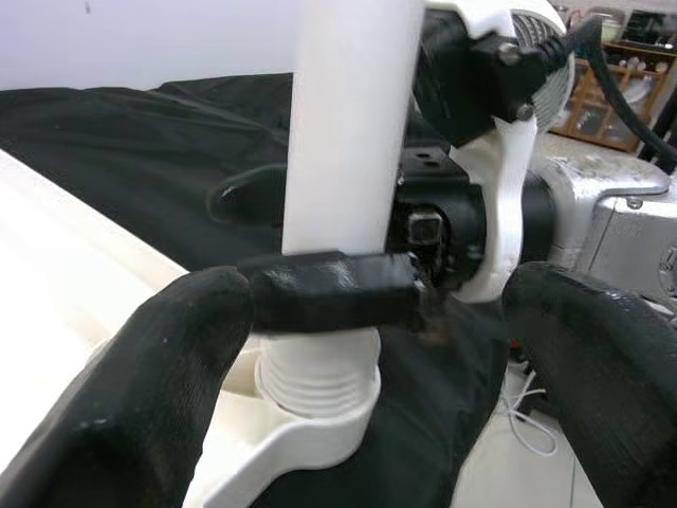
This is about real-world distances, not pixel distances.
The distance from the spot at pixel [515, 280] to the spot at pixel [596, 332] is 29 millimetres.
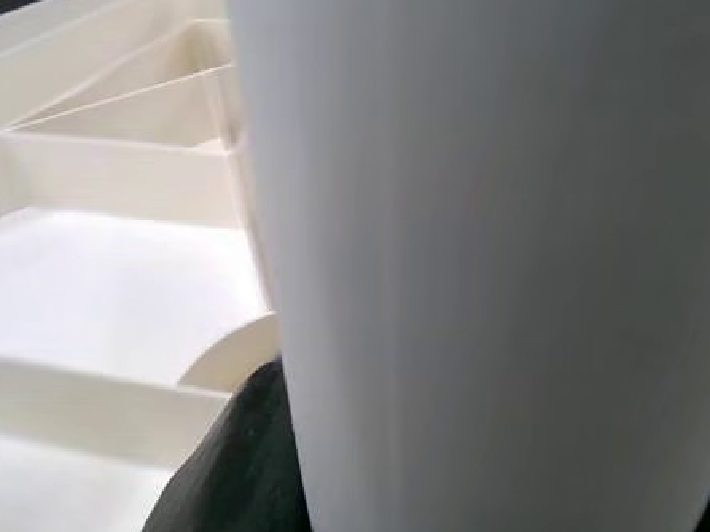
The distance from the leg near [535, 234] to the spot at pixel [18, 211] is 278 millimetres.
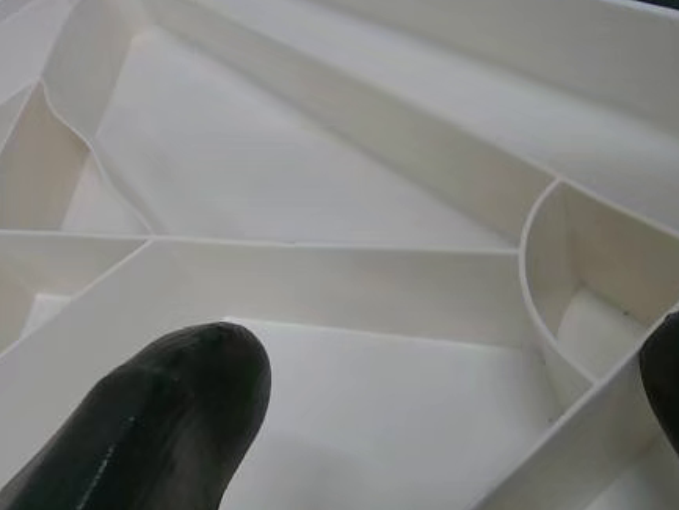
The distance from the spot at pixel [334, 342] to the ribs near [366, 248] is 31 millimetres.
